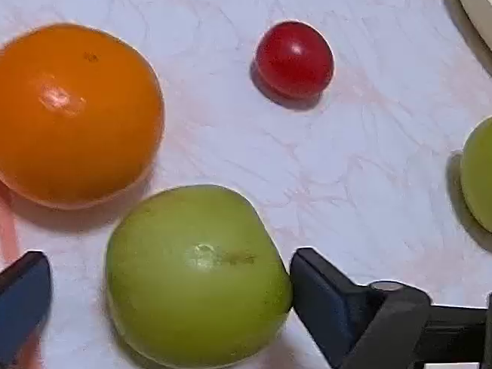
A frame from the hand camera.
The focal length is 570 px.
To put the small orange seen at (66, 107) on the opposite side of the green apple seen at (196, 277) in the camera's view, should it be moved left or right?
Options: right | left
right
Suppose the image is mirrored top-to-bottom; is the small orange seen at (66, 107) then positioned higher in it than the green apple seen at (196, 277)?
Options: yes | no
no
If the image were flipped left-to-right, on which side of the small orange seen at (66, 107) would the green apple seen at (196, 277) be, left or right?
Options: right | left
left
